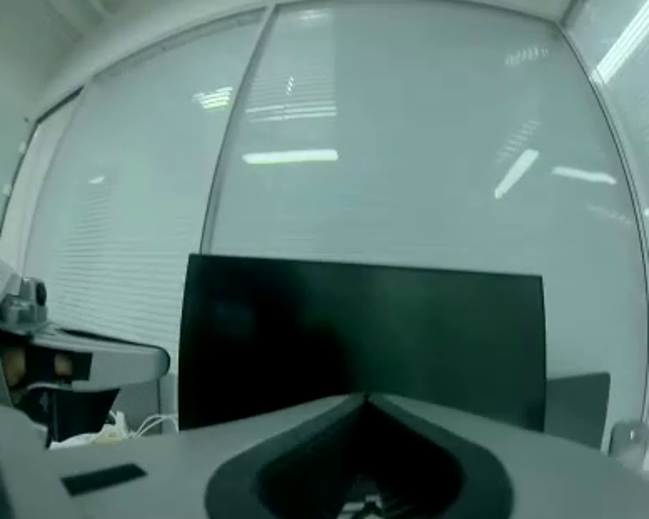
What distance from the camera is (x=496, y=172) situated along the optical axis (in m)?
0.531

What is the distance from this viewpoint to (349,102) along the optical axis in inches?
25.90

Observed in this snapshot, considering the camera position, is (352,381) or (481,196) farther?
(481,196)

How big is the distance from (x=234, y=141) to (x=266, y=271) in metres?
0.534

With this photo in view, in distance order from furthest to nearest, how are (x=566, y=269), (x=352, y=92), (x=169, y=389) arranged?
(x=352, y=92) > (x=169, y=389) > (x=566, y=269)

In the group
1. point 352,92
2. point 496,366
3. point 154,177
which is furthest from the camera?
point 154,177

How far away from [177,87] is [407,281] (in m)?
1.118

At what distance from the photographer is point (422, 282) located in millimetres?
370

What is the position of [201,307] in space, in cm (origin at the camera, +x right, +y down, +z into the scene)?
(-18.7, 7.1, 36.5)

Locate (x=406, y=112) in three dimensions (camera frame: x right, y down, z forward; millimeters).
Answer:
(214, -409, 615)

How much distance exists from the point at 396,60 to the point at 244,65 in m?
0.529

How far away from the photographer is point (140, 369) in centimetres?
15.0

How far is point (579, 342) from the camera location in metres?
0.405

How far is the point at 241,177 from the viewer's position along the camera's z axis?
680 millimetres

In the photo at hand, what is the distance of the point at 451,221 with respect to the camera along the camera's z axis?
536 millimetres

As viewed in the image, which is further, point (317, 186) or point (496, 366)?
point (317, 186)

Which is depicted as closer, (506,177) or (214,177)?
(506,177)

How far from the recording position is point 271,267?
379mm

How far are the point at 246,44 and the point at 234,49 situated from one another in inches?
1.96

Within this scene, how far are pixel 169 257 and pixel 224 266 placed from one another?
1.347ft

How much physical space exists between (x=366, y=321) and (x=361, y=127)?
52.6cm

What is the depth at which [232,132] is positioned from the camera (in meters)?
0.723

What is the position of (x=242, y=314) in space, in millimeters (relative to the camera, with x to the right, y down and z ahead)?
(-120, 79, 362)
